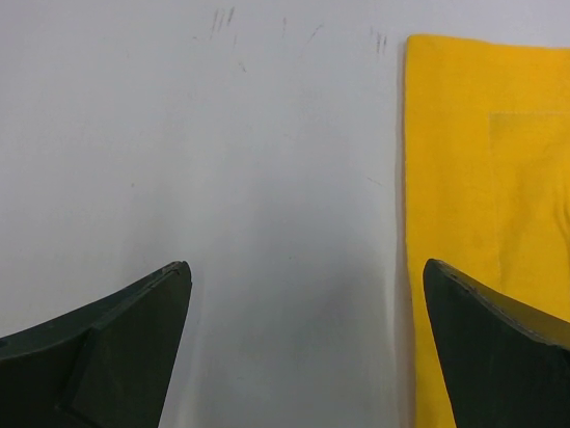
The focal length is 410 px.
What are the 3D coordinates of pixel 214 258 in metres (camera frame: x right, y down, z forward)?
(-0.032, 0.020, 0.185)

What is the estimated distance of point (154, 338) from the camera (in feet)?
0.39

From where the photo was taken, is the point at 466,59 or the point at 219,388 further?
the point at 466,59

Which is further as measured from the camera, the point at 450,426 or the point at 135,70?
the point at 135,70

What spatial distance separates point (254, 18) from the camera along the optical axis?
24.1 centimetres

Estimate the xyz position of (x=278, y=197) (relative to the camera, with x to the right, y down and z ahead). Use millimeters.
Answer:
(-3, -8, 195)

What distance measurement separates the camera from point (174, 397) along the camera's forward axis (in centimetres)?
16.3

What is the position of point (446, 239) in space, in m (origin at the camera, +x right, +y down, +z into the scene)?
(0.074, 0.012, 0.182)

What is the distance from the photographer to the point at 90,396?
85 mm

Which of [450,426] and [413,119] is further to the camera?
[413,119]

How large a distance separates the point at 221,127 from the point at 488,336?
16.2cm

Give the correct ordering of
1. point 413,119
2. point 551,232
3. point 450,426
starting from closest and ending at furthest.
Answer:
1. point 450,426
2. point 551,232
3. point 413,119

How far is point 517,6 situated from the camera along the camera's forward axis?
23.8 centimetres

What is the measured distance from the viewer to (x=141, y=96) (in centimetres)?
22.2

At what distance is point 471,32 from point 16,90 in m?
0.26

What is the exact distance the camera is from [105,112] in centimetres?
21.9

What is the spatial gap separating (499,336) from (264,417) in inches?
4.12

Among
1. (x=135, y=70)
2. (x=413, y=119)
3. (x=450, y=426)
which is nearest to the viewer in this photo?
(x=450, y=426)

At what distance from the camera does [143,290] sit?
0.11 metres

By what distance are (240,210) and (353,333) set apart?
0.08m

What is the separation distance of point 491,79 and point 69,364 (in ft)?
0.76

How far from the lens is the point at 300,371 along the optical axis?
0.539 ft
